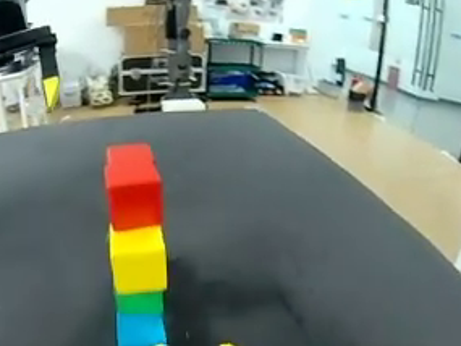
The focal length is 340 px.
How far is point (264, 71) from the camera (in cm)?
414.1
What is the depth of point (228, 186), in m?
0.435
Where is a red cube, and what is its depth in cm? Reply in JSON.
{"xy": [133, 183], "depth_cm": 18.3}
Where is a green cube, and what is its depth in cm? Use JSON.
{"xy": [136, 301], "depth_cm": 20.9}
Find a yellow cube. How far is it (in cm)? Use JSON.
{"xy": [136, 251], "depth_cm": 18.1}
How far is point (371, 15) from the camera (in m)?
3.506
